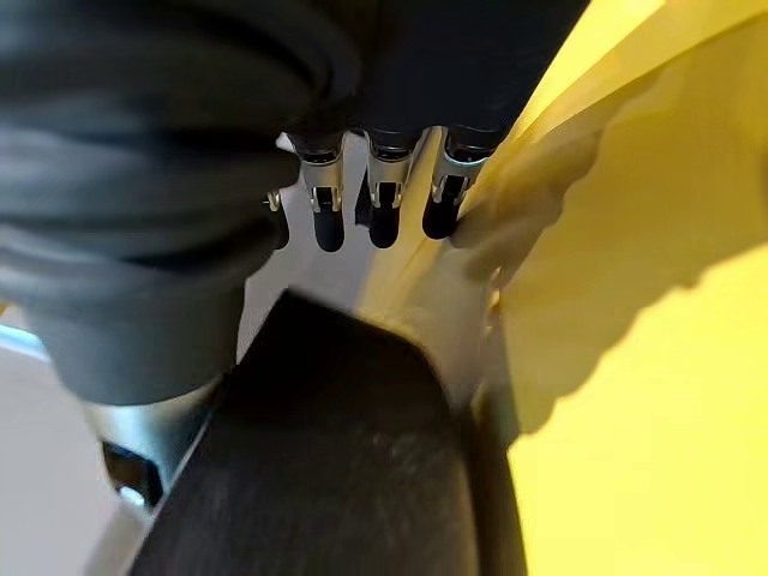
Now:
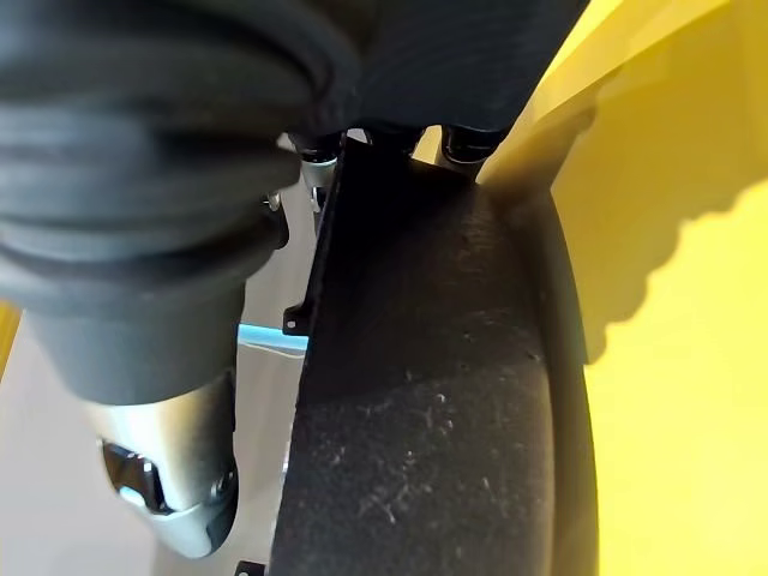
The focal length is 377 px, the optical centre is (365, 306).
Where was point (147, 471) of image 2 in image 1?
on the gripper
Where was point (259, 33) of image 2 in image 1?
on the gripper
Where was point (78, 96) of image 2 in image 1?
on the gripper
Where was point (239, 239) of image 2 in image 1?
on the gripper
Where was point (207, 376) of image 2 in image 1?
on the gripper
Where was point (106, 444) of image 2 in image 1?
on the gripper
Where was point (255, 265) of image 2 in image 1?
on the gripper
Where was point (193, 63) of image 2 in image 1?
on the gripper
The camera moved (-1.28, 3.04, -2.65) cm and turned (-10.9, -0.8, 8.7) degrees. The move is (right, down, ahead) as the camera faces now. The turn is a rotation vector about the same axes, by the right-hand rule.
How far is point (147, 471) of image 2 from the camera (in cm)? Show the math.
In image 1: it moves with the camera, so can't triangulate
Estimated depth ≈ 7.5 cm
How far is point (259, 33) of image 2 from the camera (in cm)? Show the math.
In image 1: it moves with the camera, so can't triangulate
Estimated depth ≈ 4.3 cm
